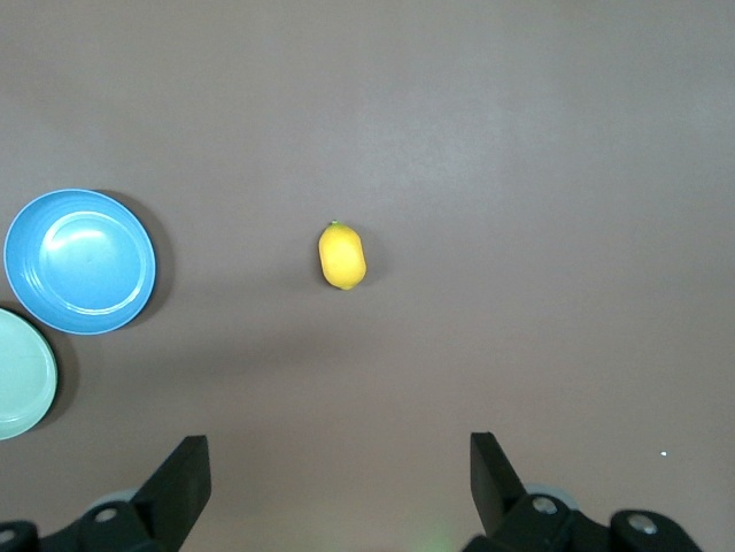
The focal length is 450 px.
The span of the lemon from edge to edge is 5.6 cm.
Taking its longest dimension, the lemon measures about 9.1 cm.
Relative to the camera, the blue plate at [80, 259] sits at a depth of 61.1 cm.
